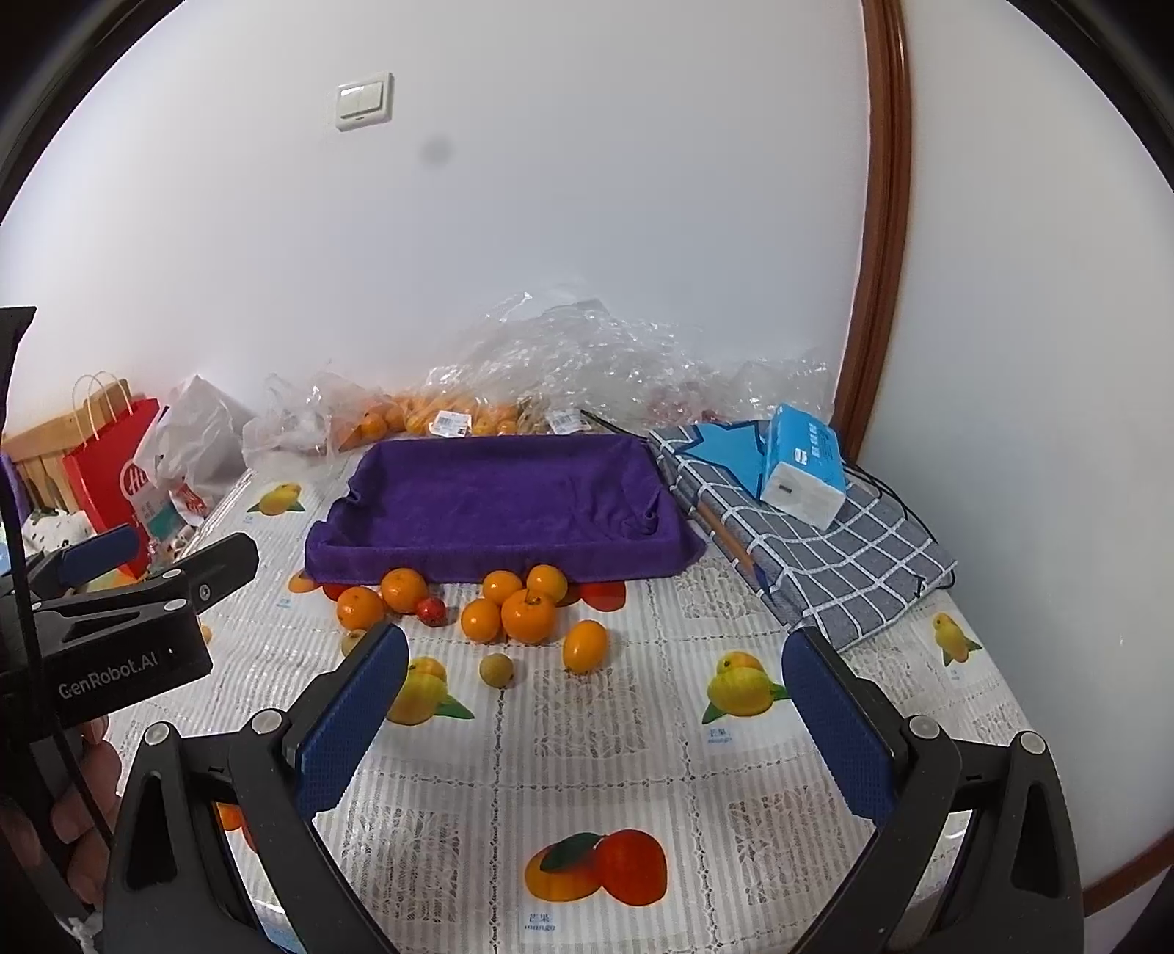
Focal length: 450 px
With pixel columns counted from the left edge, is the centre column minus the checked cloth at pixel (821, 557)'s column negative or positive?
A: positive
B: negative
Answer: B
Sweeping a ruler's edge top-to-bottom across the picture, which object does it meet first, the small red fruit at pixel (431, 610) or the blue tissue pack?
A: the small red fruit
B: the blue tissue pack
Answer: B
If the camera panned left, would the blue tissue pack's distance from the centre of the view grow?
A: no
B: yes
Answer: B
Suppose you tipped the photo onto its side so its top edge faced right. Which of the blue tissue pack or the small red fruit at pixel (431, 610) would sit nearer the left edge?
A: the small red fruit
B: the blue tissue pack
Answer: A
After the wrist spins the camera 360 degrees about its viewing axis, where does the checked cloth at pixel (821, 557) appear, right or left?
A: left
B: right
Answer: B
Drag the blue tissue pack horizontally toward the nearest side edge of the frame. Which of its sides is at the back, right or left?
A: left
B: right
Answer: A
